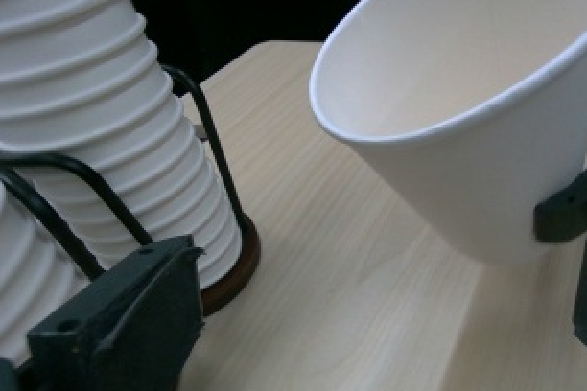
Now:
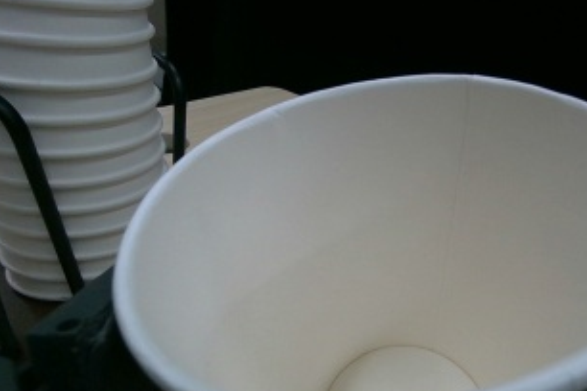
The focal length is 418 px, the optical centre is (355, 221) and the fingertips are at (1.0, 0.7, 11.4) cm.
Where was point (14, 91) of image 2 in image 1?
[77, 148]
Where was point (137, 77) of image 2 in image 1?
[162, 95]
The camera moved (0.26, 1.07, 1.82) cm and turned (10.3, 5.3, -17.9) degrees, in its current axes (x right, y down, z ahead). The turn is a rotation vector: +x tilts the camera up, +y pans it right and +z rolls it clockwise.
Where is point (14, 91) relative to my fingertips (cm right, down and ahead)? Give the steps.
Same point in image 1: (77, 148)
Lens distortion: small
With the camera's turn undone = (77, 148) rotated by (-10.3, -5.3, 17.9) degrees = (55, 130)
Disparity in x = 55 − 14 = 41 px
Pixels from centre = 55 − 355 = -300 px
Depth = (focal length × move right − pixels from centre × move ahead) / disparity = (418 × 0.26 − (-300) × 1.82) / 41 = (108.68 − (-546)) / 41 = 654.68 / 41 = 16.0 cm
Right of the camera = (x − centre x) × depth / focal length = (14 − 355) × 16.0 / 418 = -13.1 cm
Down from the camera = (y − centre y) × depth / focal length = (91 − 221) × 16.0 / 418 = -5.0 cm
Offset = (right, down, depth) − fingertips = (-13.1, -5.0, 16.0) − (1.0, 0.7, 11.4) = (-14.1, -5.7, 4.6) cm
Is that point where the fingertips would close? no
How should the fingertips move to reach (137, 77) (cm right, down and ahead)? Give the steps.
Same point in image 1: (162, 95)
Lens distortion: small
With the camera's turn undone = (162, 95) rotated by (-10.3, -5.3, 17.9) degrees = (162, 111)
Disparity in y = 111 − 77 = 34 px
Pixels from centre = 111 − 221 = -110 px
Depth = (focal length × move down − pixels from centre × move ahead) / disparity = (418 × 1.07 − (-110) × 1.82) / 34 = (447.26 − (-200.2)) / 34 = 647.46 / 34 = 19.0 cm
Right of the camera = (x − centre x) × depth / focal length = (137 − 355) × 19.0 / 418 = -9.9 cm
Down from the camera = (y − centre y) × depth / focal length = (77 − 221) × 19.0 / 418 = -6.5 cm
Offset = (right, down, depth) − fingertips = (-9.9, -6.5, 19.0) − (1.0, 0.7, 11.4) = (-10.9, -7.2, 7.6) cm
Is that point where the fingertips would close? no
